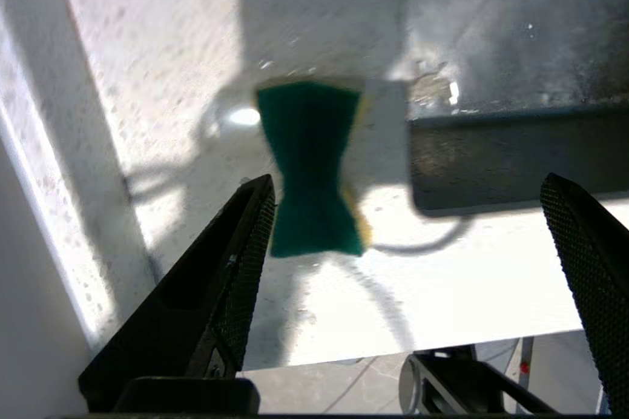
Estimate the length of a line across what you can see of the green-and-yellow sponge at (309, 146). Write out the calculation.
Actual size ≈ 9.8 cm
Edges: (307, 80), (313, 252)
Apparent size = √((313 − 307)² + (252 − 80)²) = 172 px
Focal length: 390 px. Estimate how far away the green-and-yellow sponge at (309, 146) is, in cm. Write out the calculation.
Distance = focal length × actual size / apparent size = 390 × 9.8 / 172 = 22.2 cm
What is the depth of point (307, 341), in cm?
26.5
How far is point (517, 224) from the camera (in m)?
0.24
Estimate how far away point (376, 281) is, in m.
0.25
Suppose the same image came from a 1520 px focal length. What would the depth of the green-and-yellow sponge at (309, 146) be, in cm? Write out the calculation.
Distance = focal length × actual size / apparent size = 1520 × 9.8 / 172 = 86.6 cm
